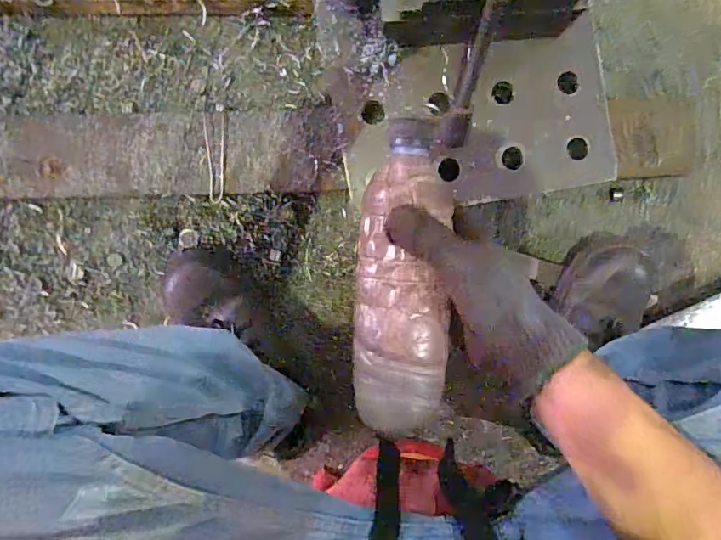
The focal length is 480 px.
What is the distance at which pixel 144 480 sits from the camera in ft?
0.94

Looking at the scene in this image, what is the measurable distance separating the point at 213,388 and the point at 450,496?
0.717 feet

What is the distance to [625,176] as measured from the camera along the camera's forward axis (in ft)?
1.96

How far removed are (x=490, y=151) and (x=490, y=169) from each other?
20 millimetres

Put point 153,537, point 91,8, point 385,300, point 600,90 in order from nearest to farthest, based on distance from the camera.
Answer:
point 153,537
point 385,300
point 600,90
point 91,8

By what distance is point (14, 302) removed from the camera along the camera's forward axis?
0.64 metres

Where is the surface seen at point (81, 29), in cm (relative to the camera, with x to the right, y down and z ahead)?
(-32.3, -28.4, 58.4)

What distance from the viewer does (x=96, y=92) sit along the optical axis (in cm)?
60.7

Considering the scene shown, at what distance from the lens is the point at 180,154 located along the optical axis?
58.1cm

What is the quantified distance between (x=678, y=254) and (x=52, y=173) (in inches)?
31.51

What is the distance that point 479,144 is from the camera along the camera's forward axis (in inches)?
20.50

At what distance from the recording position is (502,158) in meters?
0.53

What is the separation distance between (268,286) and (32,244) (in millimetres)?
285

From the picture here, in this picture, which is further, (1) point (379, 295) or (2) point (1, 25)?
(2) point (1, 25)

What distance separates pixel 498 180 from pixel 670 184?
276 mm

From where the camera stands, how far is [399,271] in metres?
0.33

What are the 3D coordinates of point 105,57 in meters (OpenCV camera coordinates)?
(-0.299, -0.256, 0.593)

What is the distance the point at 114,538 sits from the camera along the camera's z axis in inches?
10.63

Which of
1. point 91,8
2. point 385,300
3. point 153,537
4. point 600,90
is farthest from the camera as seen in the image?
point 91,8

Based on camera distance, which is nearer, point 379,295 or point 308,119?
point 379,295

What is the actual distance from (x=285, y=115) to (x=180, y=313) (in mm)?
264

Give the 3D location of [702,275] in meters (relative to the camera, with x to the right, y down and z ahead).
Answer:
(0.471, 0.007, 0.619)

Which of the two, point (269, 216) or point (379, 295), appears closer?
point (379, 295)
